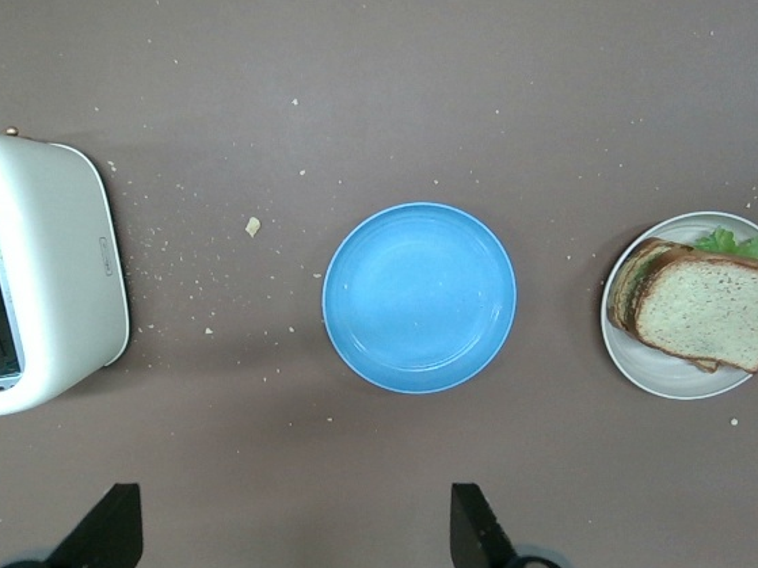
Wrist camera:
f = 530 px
How far away is the plate seen at [418, 304] from the hand's fingertips?
About 16.2in.
How far from the tips of my gripper is the toaster?
13.1in, roughly.
